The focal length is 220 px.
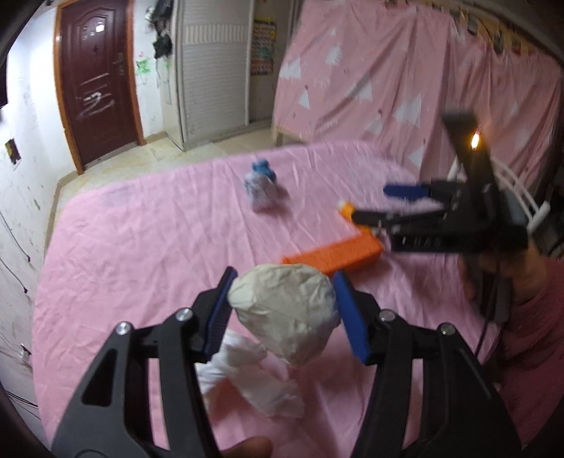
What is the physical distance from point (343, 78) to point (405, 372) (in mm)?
1597

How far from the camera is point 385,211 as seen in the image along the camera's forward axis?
0.184 meters

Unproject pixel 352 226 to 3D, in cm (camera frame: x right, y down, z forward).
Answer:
(7.4, 0.4, 23.2)

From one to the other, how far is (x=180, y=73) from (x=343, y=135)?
4.712 ft

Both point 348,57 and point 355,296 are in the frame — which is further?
point 348,57

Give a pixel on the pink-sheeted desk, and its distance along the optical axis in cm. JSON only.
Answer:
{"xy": [141, 247], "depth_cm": 18.0}

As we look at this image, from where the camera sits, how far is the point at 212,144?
1.979 metres

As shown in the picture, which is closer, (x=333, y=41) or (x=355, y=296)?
(x=355, y=296)

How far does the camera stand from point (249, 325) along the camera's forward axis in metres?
0.088

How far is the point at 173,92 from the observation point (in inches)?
57.89

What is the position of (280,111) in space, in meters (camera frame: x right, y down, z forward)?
(-0.039, -0.937, 1.666)

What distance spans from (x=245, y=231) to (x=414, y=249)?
154 mm

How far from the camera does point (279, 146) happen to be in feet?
6.410

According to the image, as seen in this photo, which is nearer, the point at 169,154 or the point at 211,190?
the point at 211,190

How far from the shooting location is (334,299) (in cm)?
10.1

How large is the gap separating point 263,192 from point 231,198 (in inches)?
1.84

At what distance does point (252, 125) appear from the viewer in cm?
224.7

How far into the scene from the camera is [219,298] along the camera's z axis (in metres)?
0.088

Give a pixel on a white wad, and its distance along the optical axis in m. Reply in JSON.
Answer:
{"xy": [247, 373], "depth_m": 0.099}
